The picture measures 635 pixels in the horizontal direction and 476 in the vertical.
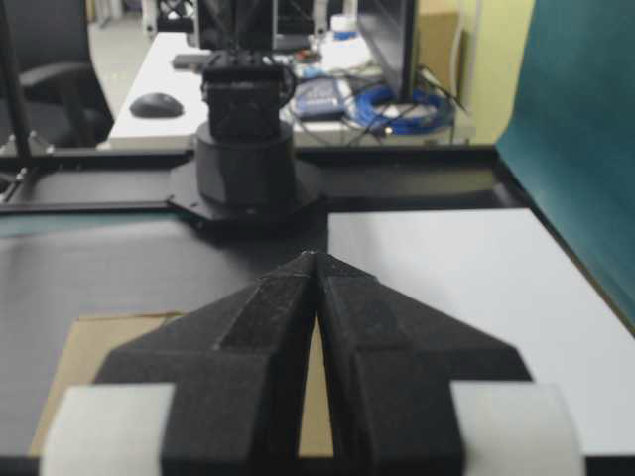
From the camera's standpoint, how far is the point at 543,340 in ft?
1.887

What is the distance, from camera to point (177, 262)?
728 mm

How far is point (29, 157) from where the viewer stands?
2.968ft

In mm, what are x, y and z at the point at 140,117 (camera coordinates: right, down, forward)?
(-310, -232, 1153)

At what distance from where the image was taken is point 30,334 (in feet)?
1.993

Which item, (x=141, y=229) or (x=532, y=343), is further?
(x=141, y=229)

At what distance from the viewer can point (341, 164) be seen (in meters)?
0.907

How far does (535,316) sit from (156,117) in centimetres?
79.3

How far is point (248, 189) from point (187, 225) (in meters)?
0.132

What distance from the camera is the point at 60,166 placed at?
0.915m

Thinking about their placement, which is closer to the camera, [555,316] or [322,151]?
[555,316]

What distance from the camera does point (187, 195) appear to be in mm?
745

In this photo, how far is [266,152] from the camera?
0.658m

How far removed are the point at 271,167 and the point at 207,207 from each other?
92 millimetres

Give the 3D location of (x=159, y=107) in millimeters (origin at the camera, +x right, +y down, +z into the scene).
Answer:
(-274, -249, 1147)

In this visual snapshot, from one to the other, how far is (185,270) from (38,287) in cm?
15.3

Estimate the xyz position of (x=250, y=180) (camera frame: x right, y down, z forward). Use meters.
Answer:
(-0.066, -0.070, 0.678)

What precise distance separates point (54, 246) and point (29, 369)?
0.719 feet

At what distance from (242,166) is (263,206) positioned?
0.059 meters

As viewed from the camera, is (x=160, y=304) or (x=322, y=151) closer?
(x=160, y=304)

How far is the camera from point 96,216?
31.66 inches
